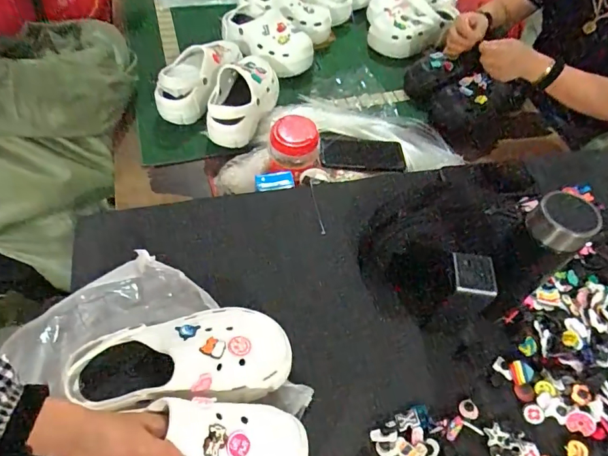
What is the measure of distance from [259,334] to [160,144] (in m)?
0.54

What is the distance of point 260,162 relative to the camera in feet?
2.57

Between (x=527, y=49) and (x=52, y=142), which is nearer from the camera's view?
(x=52, y=142)

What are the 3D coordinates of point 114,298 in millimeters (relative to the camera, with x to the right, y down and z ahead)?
(-258, 95, 571)

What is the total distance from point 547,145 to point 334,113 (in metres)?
0.47

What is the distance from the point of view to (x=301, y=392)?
0.52m

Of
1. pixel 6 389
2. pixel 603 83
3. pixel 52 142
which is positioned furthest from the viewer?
pixel 603 83

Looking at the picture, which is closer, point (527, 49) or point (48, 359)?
point (48, 359)

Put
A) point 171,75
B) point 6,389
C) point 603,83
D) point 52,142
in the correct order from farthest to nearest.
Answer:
point 603,83
point 171,75
point 52,142
point 6,389

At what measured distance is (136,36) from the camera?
1.15m

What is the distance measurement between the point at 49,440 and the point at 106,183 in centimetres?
55.9

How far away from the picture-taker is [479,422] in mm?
528

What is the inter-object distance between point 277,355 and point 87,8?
1.22 m

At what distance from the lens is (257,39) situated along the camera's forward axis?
3.268ft

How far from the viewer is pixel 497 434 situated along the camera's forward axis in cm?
51.9

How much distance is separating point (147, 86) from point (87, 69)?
17.0 centimetres

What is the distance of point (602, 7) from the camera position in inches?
39.71

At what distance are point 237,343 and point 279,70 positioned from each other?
721 millimetres

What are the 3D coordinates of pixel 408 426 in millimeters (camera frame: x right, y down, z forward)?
(122, 234, 515)

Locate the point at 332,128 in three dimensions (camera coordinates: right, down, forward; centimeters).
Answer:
(5.8, -21.4, 93.0)

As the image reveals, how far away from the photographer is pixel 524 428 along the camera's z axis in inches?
20.87

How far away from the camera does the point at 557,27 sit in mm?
1104

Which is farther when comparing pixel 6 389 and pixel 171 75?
pixel 171 75
